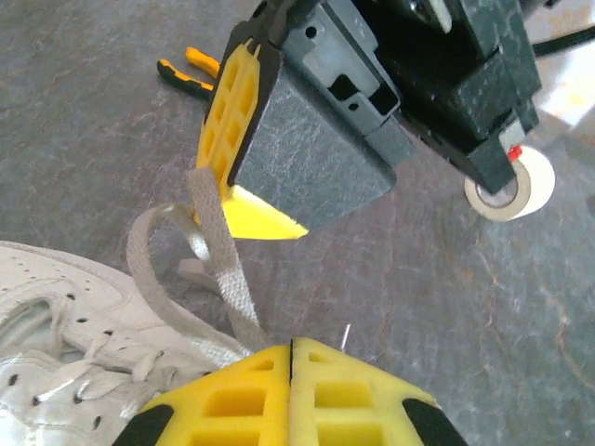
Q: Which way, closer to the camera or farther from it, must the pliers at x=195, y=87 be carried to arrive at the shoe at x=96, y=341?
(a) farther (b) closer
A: b
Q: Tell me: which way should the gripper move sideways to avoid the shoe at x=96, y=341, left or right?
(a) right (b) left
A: a
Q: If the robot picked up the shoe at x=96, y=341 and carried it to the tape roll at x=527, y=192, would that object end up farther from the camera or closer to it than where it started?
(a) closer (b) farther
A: b
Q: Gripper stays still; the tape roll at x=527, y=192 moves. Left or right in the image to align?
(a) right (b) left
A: b
